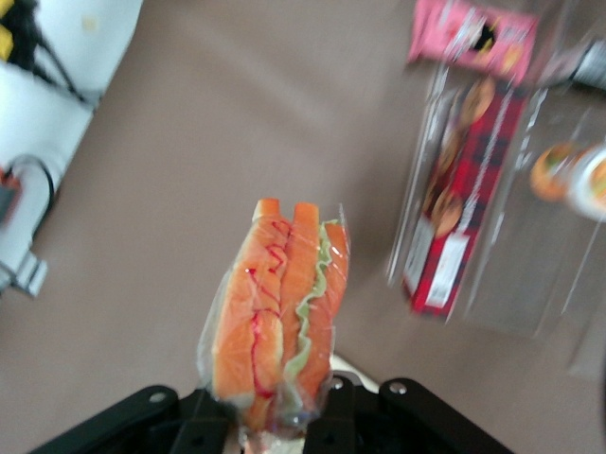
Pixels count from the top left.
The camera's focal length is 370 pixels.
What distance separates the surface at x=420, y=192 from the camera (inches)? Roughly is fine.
Its depth is about 18 inches.
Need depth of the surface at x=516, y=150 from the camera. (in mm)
Maybe 410 millimetres.
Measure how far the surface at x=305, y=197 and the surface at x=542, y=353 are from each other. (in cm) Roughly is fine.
It comes to 39 centimetres.
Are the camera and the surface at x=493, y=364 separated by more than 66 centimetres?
no
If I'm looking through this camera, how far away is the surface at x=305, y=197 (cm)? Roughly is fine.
Close to 48 centimetres.
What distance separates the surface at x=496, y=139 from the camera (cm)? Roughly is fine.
That's 33 centimetres.
